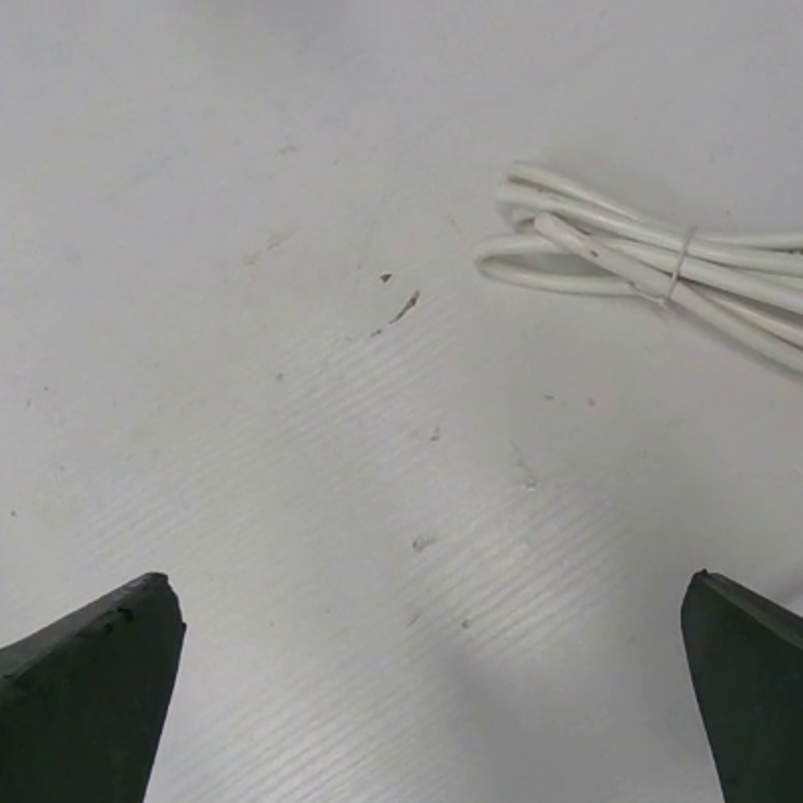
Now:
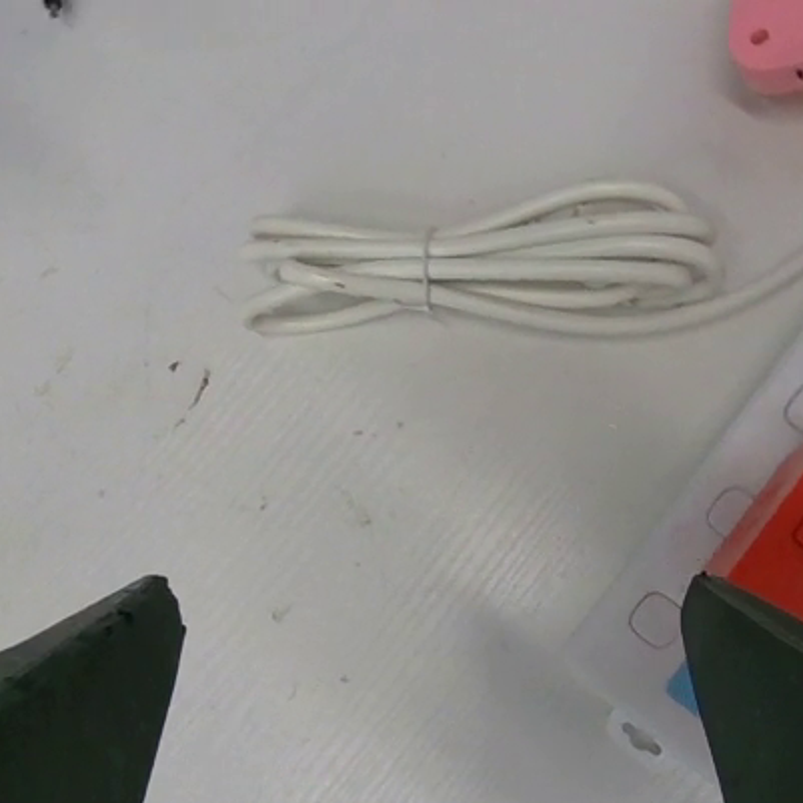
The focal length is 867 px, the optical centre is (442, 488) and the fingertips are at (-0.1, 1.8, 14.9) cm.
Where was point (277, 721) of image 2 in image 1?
[388, 642]
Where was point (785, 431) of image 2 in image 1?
out of view
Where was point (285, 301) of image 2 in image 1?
[523, 251]
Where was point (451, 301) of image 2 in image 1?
[689, 302]
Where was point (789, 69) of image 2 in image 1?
out of view
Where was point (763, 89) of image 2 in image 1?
out of view
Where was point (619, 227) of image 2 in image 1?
out of view
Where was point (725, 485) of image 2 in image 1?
out of view
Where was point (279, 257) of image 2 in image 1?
[537, 207]
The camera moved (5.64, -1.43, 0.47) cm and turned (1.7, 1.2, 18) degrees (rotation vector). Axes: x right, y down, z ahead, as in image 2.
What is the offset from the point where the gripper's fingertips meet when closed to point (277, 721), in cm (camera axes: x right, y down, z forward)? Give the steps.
In image 1: (388, 642)
Lens distortion: small
With the camera's turn undone = (388, 642) rotated by (-1.7, -1.2, -18) degrees = (424, 681)
Parallax in x = 424 − 277 = 147 px
Pixels from centre = 424 − 442 = -18 px
Depth = (focal length × move right − pixels from centre × move ahead) ÷ parallax = (867 × 5.64 − (-18) × 0.47) ÷ 147 = (4889.88 − (-8.46)) ÷ 147 = 4898.34 ÷ 147 = 33.3 cm
Right of the camera = (x − centre x) × depth ÷ focal length = (277 − 442) × 33.3 ÷ 867 = -6.3 cm
Down from the camera = (y − centre y) × depth ÷ focal length = (721 − 488) × 33.3 ÷ 867 = 8.9 cm
Offset = (right, down, depth) − fingertips = (-6.3, 8.9, 33.3) − (-0.1, 1.8, 14.9) = (-6.2, 7.1, 18.4) cm
Is that point where the fingertips would close? no
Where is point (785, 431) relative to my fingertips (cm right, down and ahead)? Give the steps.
In image 1: out of view, so can't triangulate
Depth by eye ≈ 27.7 cm
Right of the camera = (x − centre x) × depth ÷ focal length = (785 − 442) × 27.7 ÷ 867 = 11.0 cm
Down from the camera = (y − centre y) × depth ÷ focal length = (431 − 488) × 27.7 ÷ 867 = -1.8 cm
Offset = (right, down, depth) − fingertips = (11.0, -1.8, 27.7) − (-0.1, 1.8, 14.9) = (11.1, -3.6, 12.8) cm
Is that point where the fingertips would close? no
